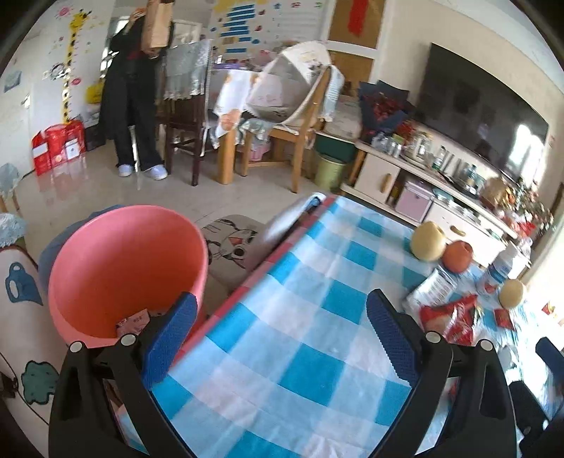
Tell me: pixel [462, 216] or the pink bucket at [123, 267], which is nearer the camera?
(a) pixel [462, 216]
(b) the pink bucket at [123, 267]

(b) the pink bucket at [123, 267]

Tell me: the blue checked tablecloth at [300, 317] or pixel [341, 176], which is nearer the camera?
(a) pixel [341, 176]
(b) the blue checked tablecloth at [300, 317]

(b) the blue checked tablecloth at [300, 317]

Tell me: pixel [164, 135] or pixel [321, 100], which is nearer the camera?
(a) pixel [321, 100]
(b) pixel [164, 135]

(a) pixel [321, 100]

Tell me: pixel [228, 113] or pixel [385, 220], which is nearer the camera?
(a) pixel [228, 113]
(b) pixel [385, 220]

(b) pixel [385, 220]

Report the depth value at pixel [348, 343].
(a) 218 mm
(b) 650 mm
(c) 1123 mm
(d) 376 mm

(a) 218 mm

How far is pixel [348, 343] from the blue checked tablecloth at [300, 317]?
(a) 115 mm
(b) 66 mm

(b) 66 mm

